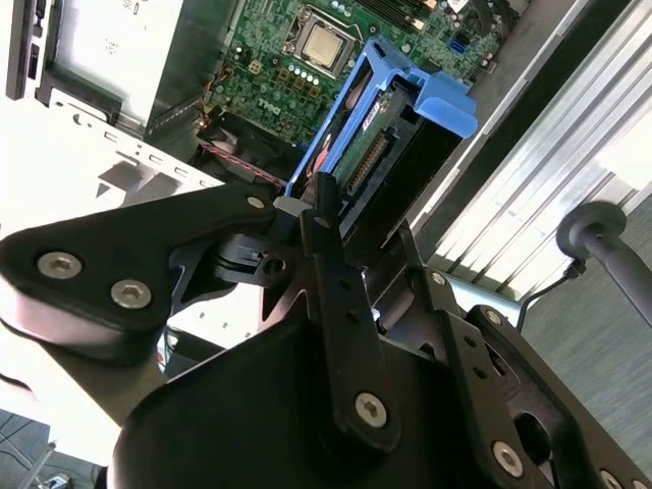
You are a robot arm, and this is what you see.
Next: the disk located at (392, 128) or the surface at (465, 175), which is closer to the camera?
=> the disk located at (392, 128)
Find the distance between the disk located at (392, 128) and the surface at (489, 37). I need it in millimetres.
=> 347 mm
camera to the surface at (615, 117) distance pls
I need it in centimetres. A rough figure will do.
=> 44 cm
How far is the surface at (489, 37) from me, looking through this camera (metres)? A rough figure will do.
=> 0.40 m
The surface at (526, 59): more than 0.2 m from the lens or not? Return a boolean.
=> true
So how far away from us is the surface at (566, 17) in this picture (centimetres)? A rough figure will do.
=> 26 cm
